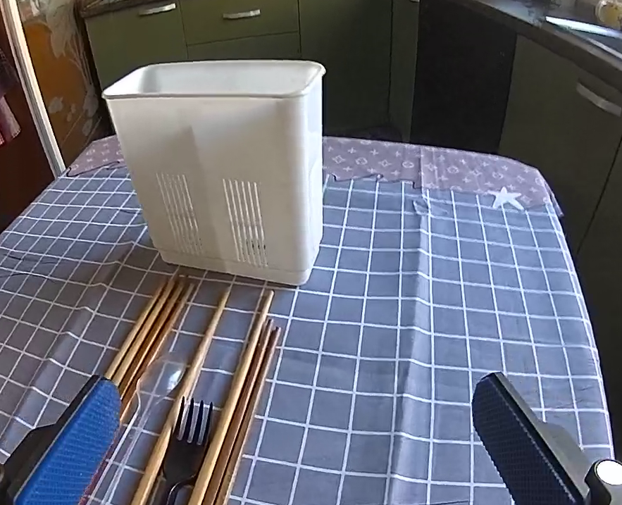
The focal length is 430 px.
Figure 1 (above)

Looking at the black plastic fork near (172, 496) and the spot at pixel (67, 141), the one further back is the spot at pixel (67, 141).
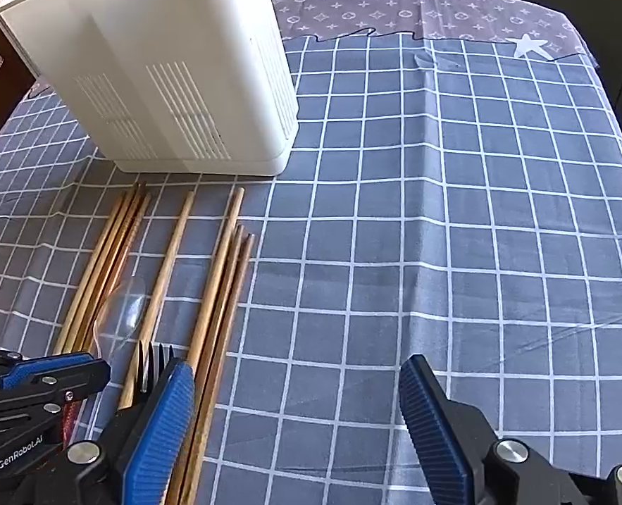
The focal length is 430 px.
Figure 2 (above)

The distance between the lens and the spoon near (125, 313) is 23.6 cm.
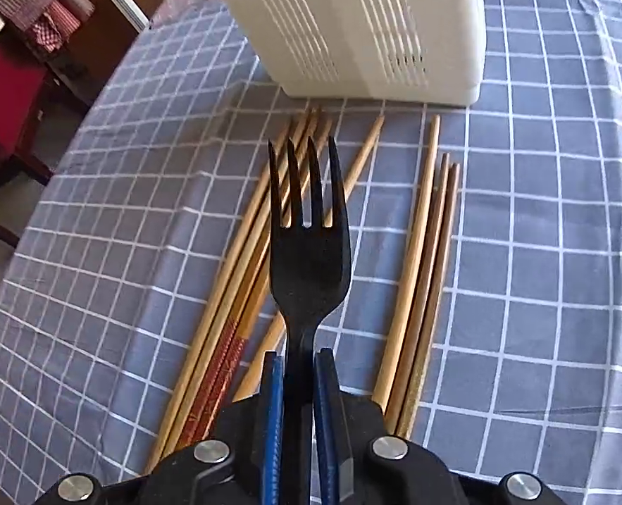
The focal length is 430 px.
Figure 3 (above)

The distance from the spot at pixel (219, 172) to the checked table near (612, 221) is 23.7 cm.
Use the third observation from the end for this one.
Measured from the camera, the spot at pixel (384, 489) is 21.6 cm away.
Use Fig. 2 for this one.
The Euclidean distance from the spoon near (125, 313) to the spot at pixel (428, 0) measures 37.2 cm.
